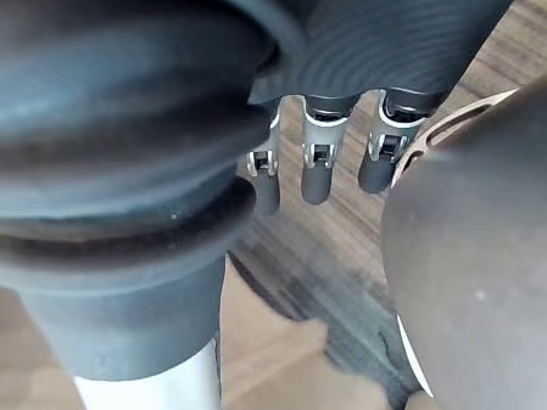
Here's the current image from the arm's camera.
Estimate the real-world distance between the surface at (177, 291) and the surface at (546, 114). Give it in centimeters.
~7.8 cm
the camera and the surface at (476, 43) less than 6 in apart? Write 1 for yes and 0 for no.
1
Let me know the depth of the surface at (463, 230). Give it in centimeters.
~8.0 cm
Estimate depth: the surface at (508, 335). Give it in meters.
~0.066 m
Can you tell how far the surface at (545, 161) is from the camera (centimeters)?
~6.9 cm
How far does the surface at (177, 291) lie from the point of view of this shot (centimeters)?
~6.0 cm
